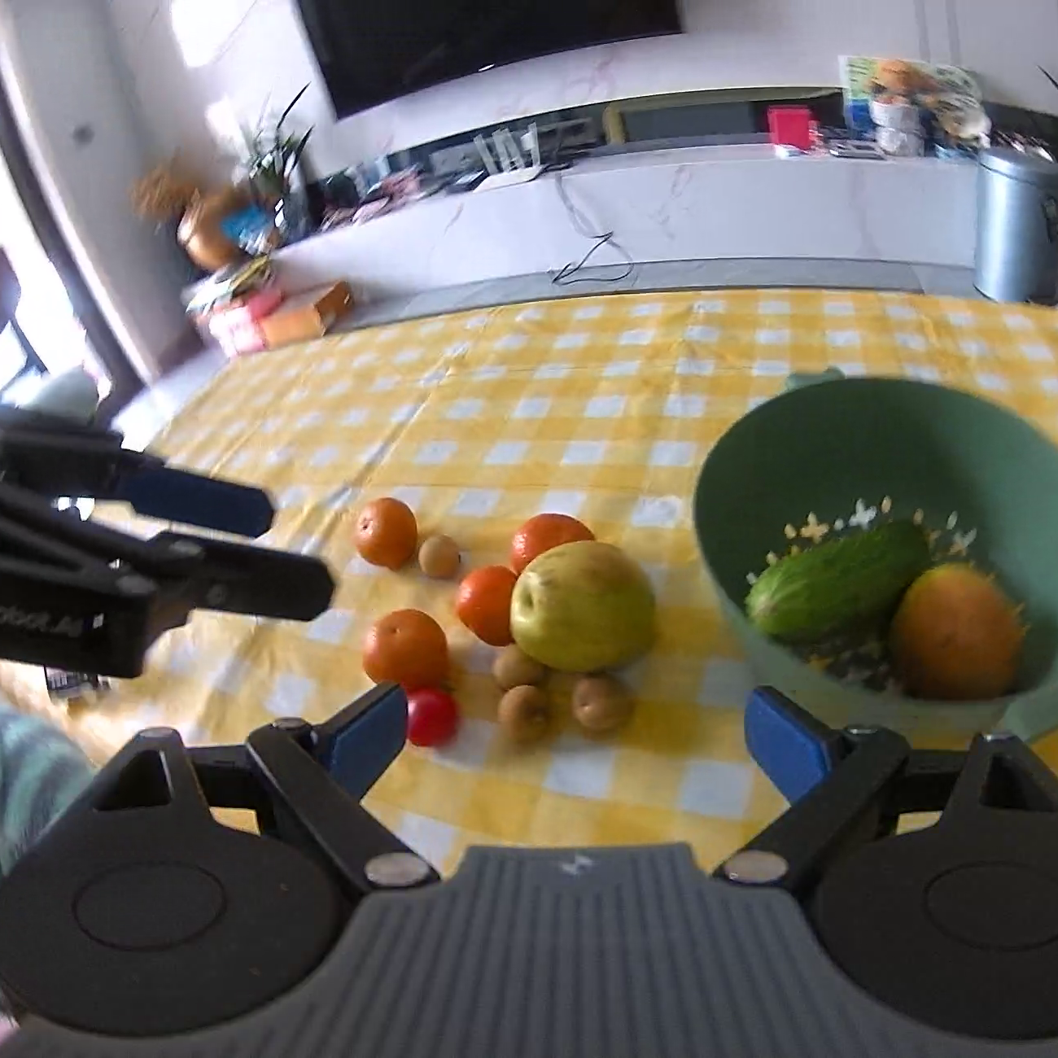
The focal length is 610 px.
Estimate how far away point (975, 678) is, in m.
0.203
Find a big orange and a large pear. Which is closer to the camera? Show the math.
Big orange: pixel (404, 648), depth ≈ 30.0 cm
Large pear: pixel (580, 604), depth ≈ 26.2 cm
Comparison: 26.2 < 30.0
Closer: large pear
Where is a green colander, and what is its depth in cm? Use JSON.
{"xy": [833, 446], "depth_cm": 31.0}
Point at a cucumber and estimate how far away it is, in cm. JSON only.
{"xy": [847, 582], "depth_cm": 20.9}
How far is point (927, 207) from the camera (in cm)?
128.8
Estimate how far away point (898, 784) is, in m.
0.077
